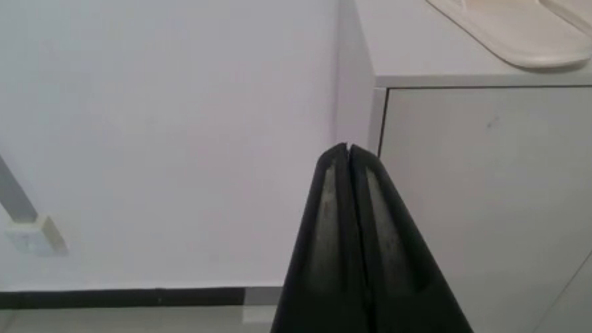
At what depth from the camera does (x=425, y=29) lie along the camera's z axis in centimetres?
31.0

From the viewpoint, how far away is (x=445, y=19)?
0.326 m

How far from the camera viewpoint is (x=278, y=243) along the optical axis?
2.448 ft

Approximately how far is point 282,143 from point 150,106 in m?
0.180

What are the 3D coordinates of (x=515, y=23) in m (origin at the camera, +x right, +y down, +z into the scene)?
(0.150, -0.098, 0.291)

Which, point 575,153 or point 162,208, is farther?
point 162,208

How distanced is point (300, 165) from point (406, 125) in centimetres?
34.7

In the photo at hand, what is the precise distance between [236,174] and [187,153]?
77mm

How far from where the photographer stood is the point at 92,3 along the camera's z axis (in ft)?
1.617

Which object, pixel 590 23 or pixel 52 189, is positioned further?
pixel 52 189

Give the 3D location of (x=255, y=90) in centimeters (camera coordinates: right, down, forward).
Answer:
(-5.2, -9.7, 55.9)

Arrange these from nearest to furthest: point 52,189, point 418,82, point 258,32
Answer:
point 418,82 → point 258,32 → point 52,189

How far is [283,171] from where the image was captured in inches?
25.16

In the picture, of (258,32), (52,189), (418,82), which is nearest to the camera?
(418,82)

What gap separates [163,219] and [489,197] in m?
0.520

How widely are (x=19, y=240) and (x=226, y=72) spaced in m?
0.455

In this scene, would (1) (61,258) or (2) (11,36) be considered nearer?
(2) (11,36)

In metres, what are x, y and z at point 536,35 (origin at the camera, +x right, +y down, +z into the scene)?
(0.158, -0.086, 0.278)

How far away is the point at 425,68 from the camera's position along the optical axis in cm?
27.1

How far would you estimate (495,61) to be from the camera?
28.0 cm

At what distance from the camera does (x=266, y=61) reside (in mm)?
534

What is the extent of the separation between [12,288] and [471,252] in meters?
0.822

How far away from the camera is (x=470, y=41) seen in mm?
298
